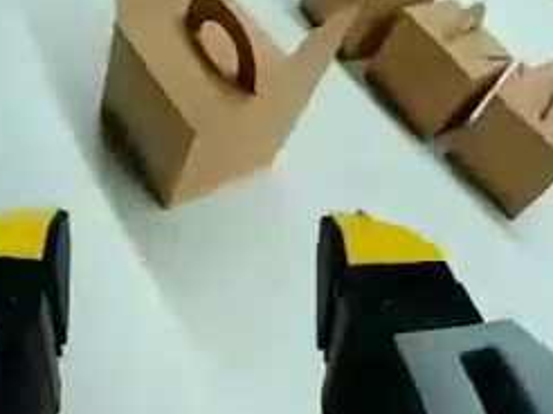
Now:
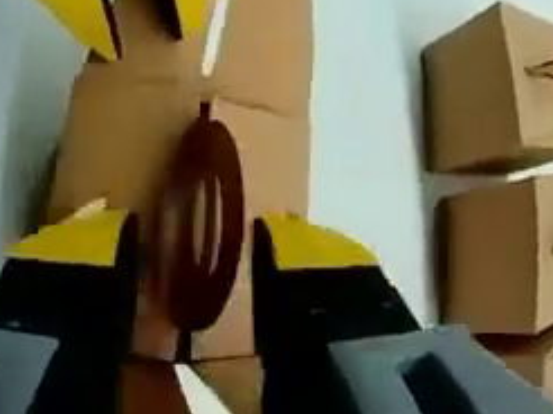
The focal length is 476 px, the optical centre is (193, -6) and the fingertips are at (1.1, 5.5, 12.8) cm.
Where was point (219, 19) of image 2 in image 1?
out of view
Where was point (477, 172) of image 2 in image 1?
[375, 44]
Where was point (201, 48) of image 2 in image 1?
out of view
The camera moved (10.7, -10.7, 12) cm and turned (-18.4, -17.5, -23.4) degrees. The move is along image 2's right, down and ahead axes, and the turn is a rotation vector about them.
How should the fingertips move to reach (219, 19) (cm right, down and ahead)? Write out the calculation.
In image 1: out of view, so can't triangulate
Estimated depth ≈ 17.3 cm
Right of the camera = (x - centre x) × depth / focal length = (219 - 193) × 17.3 / 476 = 0.9 cm
Down from the camera = (y - centre y) × depth / focal length = (19 - (-6)) × 17.3 / 476 = 0.9 cm
From the fingertips = (right, down, depth) - fingertips = (0.9, 0.9, 17.3) - (1.1, 5.5, 12.8) = (-0.2, -4.6, 4.5) cm
Between the fingers? no
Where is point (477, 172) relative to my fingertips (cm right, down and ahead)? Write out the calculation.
In image 1: (375, 44)
Lens distortion: too large to triangulate
Estimated depth ≈ 28.0 cm
Right of the camera ≈ 20.5 cm
Down from the camera ≈ 12.8 cm
From the fingertips = (right, down, depth) - fingertips = (20.5, 12.8, 28.0) - (1.1, 5.5, 12.8) = (19.4, 7.3, 15.2) cm
Between the fingers? no
